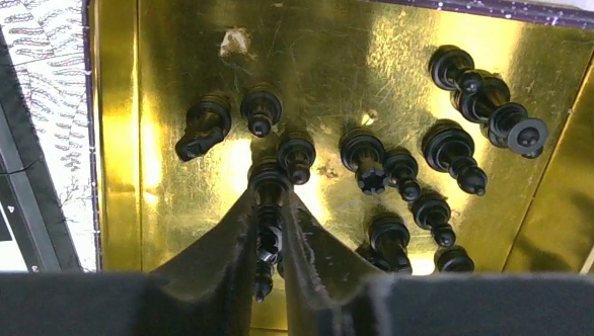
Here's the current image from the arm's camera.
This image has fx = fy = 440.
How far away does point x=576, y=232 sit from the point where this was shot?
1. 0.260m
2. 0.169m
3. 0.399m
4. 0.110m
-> 2.
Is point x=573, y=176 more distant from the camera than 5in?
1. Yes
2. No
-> 1.
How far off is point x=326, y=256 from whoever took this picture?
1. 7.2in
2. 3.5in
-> 2.
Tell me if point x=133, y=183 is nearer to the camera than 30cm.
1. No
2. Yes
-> 2.
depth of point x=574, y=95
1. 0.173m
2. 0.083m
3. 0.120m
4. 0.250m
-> 1.
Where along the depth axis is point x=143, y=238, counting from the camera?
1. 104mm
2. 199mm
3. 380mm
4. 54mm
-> 2.
